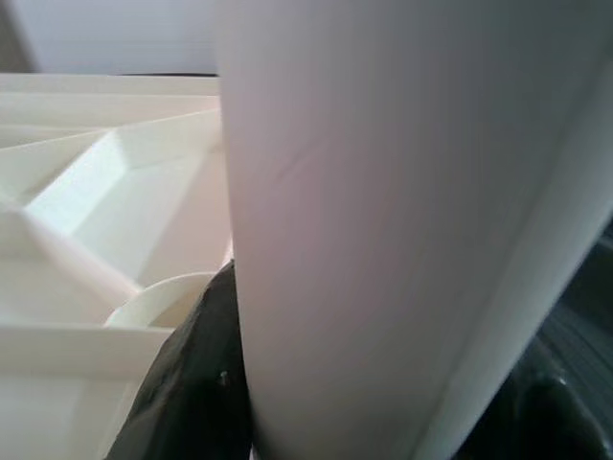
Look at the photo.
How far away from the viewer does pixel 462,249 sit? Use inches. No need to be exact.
Maybe 2 in.

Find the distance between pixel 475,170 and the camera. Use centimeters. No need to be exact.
Roughly 4 cm from the viewpoint.

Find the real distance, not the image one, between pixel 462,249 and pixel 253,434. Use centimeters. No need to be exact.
5 cm or so.

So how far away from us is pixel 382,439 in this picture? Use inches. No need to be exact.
Its depth is about 2 in.

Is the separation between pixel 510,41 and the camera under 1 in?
No.

